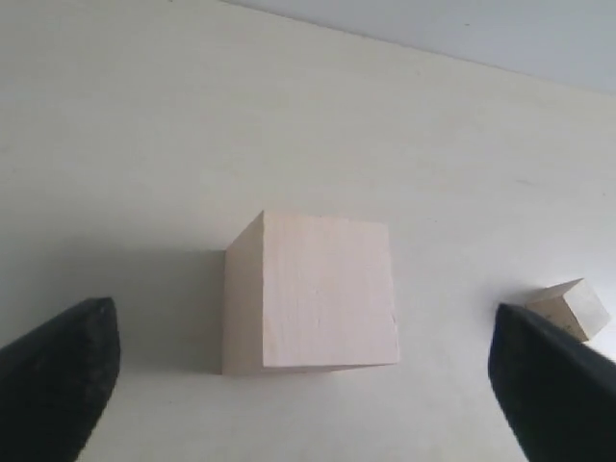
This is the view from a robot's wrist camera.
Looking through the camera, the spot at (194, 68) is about 36 centimetres away.
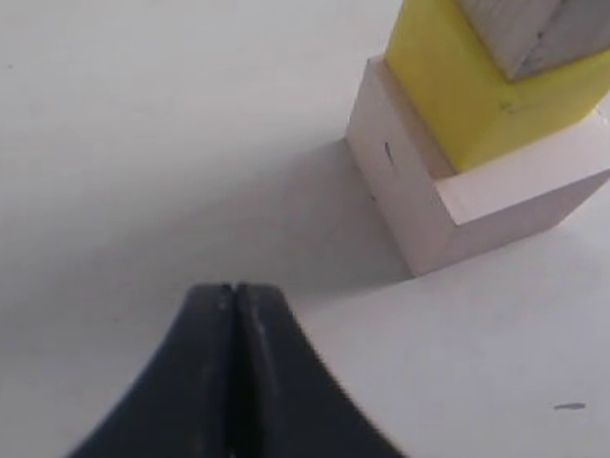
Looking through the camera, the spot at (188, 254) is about 38 centimetres away.
